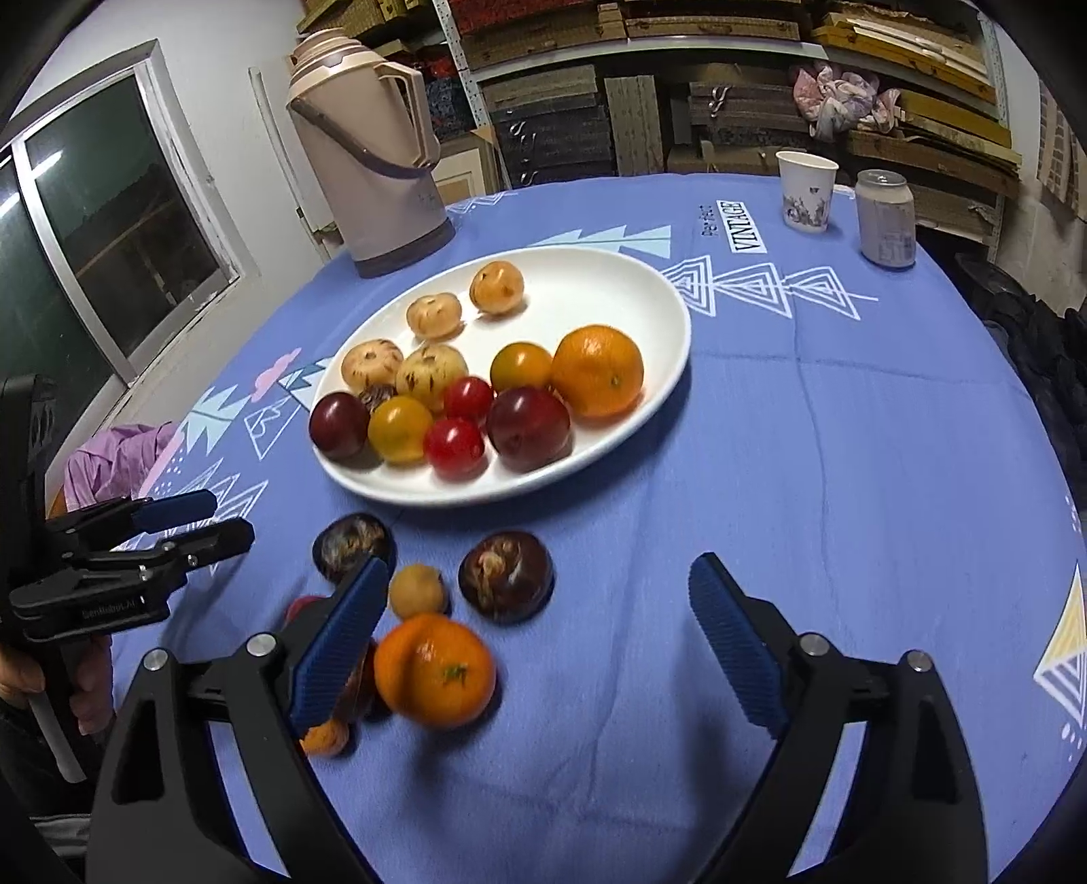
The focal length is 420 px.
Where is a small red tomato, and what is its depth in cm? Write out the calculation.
Pixel: (456, 447)
Edges: (424, 453), (486, 446)
Size in pixels = sqrt((486 - 424)^2 + (453 - 446)^2) = 62 px
Actual size ≈ 3.2 cm
Depth = focal length * actual size / size in pixels = 420 * 3.2 / 62 = 21.7 cm
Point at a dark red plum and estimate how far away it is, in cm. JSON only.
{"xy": [338, 423], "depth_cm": 21.1}
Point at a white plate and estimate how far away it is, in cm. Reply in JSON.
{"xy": [612, 286], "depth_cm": 29.5}
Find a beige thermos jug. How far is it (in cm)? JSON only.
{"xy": [371, 143], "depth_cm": 38.1}
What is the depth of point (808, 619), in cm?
13.3
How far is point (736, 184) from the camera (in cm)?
46.4
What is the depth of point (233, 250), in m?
1.072
